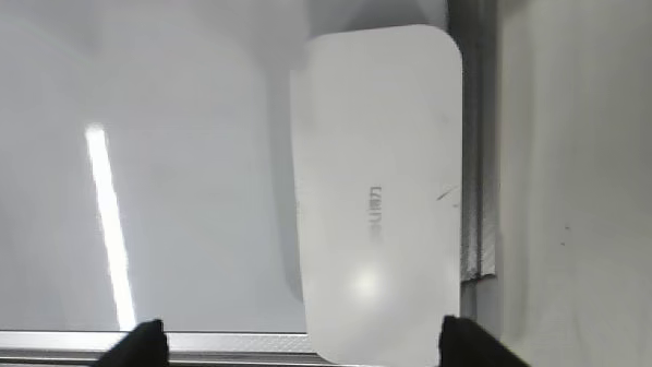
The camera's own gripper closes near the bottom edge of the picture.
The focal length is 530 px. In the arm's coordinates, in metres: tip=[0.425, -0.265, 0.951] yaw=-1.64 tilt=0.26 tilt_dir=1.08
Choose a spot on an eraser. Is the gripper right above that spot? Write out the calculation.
Eraser: pixel (379, 197)
Spot straight below the gripper: (351, 237)
Offset right in the image: about 0.010 m
Offset up in the image: about 0.017 m
Image right, in the arm's axes = (cos(yaw), sin(yaw)) = (cos(-1.64), sin(-1.64)) = (-0.069, -0.998)
Image up, in the arm's axes = (-sin(yaw), cos(yaw)) = (0.998, -0.069)
Move = offset right * image right + offset up * image up = 0.010 * (-0.069, -0.998) + 0.017 * (0.998, -0.069) = (0.016, -0.011) m
Goal = tip + move = (0.425, -0.265) + (0.016, -0.011) = (0.441, -0.276) m
Distance to move = sqrt(0.016^2 + (-0.011)^2) = 0.019 m
Lined up (within 0.02 m)? 0.019 < 0.02, so yes
